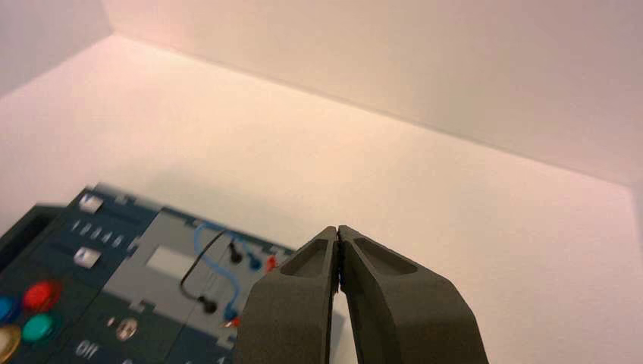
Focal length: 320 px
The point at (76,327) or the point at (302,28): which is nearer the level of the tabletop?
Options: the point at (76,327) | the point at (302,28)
the point at (76,327)
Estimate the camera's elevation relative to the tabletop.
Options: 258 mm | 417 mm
417 mm
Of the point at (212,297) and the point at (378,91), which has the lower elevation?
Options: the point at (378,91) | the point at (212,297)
the point at (378,91)
